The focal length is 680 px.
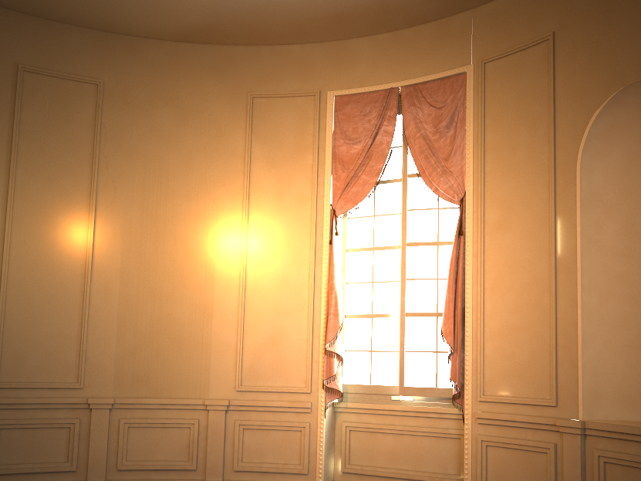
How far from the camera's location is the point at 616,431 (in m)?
4.26

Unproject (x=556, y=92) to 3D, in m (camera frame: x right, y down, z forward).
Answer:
(1.78, -1.11, 5.14)

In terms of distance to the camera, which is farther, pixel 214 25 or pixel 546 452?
pixel 214 25

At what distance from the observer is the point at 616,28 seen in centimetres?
472

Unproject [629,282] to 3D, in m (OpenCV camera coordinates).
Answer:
(2.19, 0.30, 4.73)

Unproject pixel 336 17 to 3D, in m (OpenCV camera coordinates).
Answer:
(0.15, -1.96, 6.18)

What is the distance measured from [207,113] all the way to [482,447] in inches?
155

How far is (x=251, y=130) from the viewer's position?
6.64 metres

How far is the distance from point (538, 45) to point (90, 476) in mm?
5161

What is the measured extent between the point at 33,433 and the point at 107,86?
318 cm

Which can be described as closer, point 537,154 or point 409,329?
point 537,154

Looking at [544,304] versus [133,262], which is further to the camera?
[133,262]

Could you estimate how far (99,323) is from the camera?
20.4 ft

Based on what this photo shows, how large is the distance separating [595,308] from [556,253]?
49cm

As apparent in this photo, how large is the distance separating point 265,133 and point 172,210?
1134 millimetres

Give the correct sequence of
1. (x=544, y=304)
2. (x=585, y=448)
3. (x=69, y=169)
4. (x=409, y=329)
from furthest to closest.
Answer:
(x=69, y=169), (x=409, y=329), (x=544, y=304), (x=585, y=448)

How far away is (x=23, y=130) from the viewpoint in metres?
6.25

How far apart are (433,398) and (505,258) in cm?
139

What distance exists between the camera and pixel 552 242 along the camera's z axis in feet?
16.2

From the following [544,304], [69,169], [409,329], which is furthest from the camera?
[69,169]

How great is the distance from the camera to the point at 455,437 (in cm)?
560

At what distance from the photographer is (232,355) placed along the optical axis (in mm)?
6271

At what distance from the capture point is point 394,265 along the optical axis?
6.19 metres
